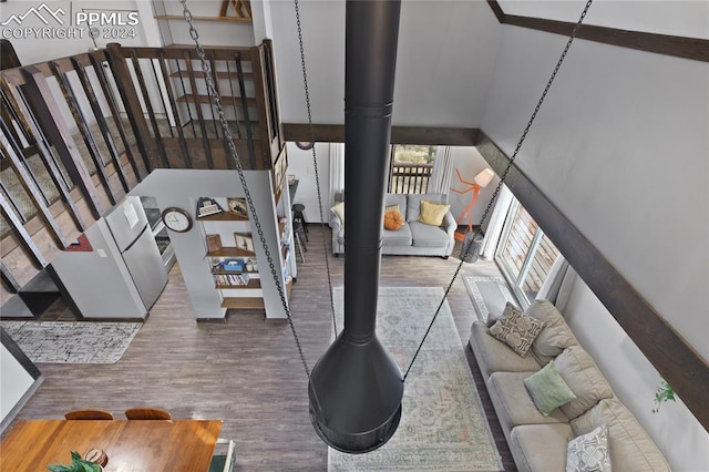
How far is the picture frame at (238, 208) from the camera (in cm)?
415.2
